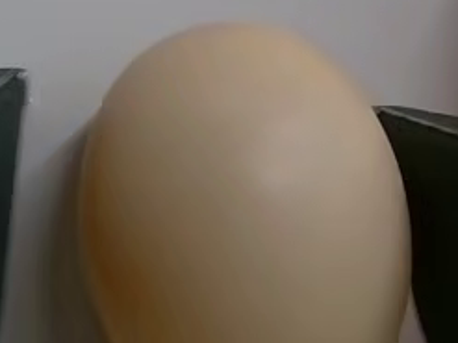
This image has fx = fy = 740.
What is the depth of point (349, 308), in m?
0.07
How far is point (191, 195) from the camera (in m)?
0.08
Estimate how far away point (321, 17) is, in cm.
11.9
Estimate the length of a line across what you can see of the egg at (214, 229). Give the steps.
Actual size ≈ 3.7 cm
Endpoints: (80, 229), (407, 229)
Apparent size = 407 - 80 = 327 px
